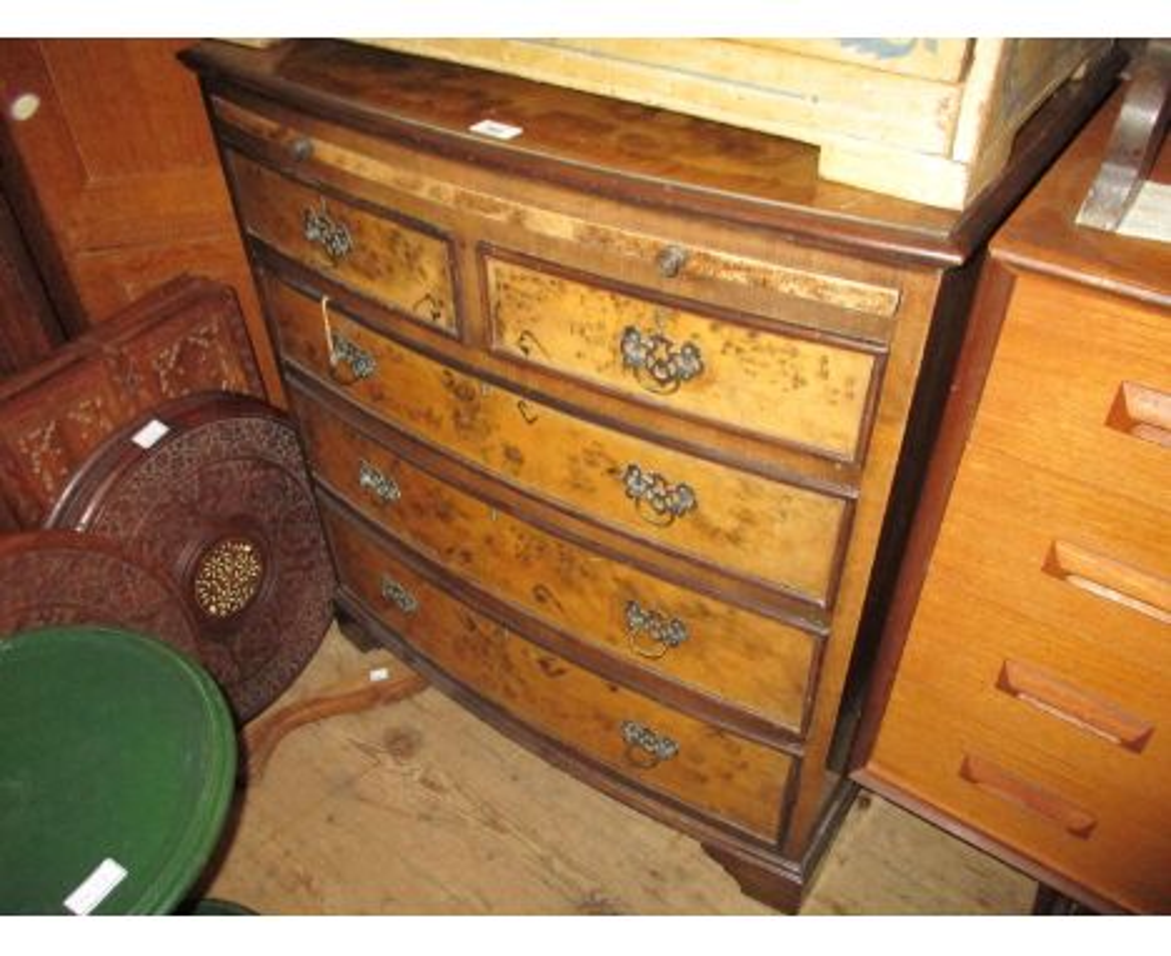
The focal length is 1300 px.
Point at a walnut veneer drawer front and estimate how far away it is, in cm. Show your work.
Location: (589, 231)
Opposite edges: (218, 116), (894, 316)
Size in the image = sqrt((894 - 218)**2 + (316 - 116)**2) = 705 px
Physical size ~ 59.1 cm
Depth = focal length * physical size / size in the image = 1300 * 59.1 / 705 = 109.0 cm
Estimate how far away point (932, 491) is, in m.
1.16
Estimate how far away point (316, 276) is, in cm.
135.7
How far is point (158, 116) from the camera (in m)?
1.69
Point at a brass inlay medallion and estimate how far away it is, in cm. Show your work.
Location: (228, 576)
Opposite edges: (208, 616), (248, 541)
Size in the image = sqrt((248 - 208)**2 + (616 - 541)**2) = 85 px
Physical size ~ 11.0 cm
Depth = focal length * physical size / size in the image = 1300 * 11.0 / 85 = 168.2 cm
